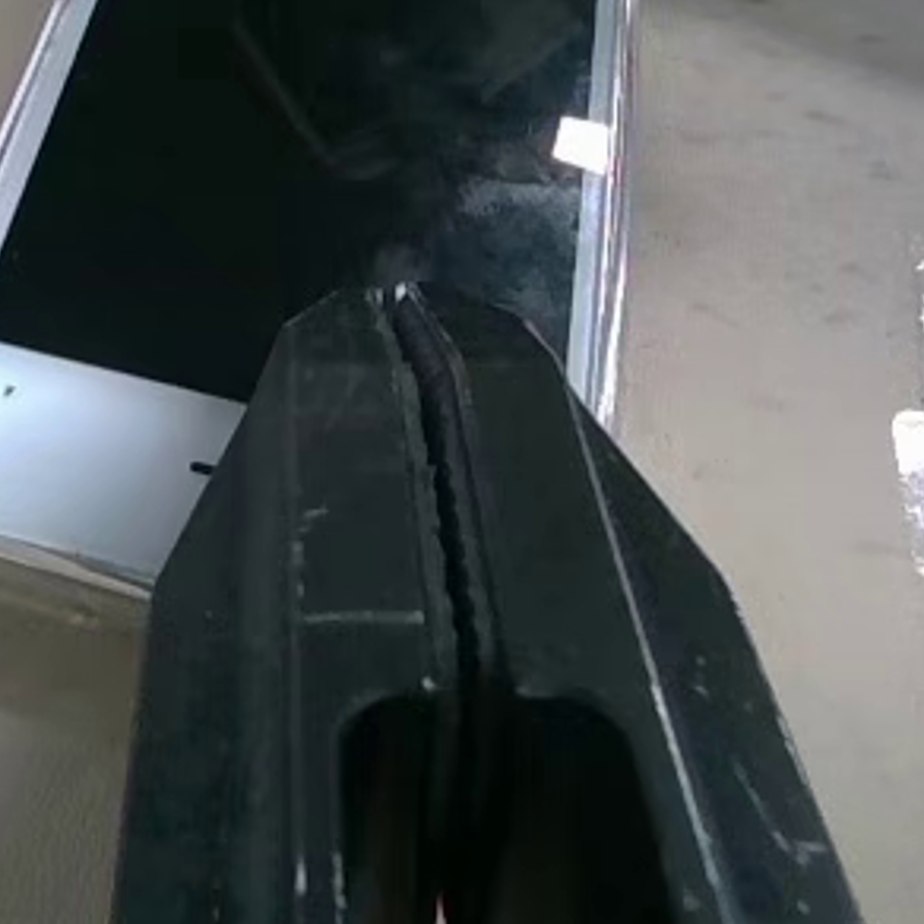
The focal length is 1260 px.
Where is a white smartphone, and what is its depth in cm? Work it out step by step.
Pixel: (330, 61)
Edge pixels: (13, 106), (622, 238)
Apparent size = √((622 − 13)² + (238 − 106)²) = 623 px
Physical size ≈ 5.7 cm
Distance = focal length × physical size / apparent size = 1260 × 5.7 / 623 = 11.5 cm
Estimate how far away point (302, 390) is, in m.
0.08
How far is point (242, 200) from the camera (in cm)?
11.0
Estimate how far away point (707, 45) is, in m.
0.14
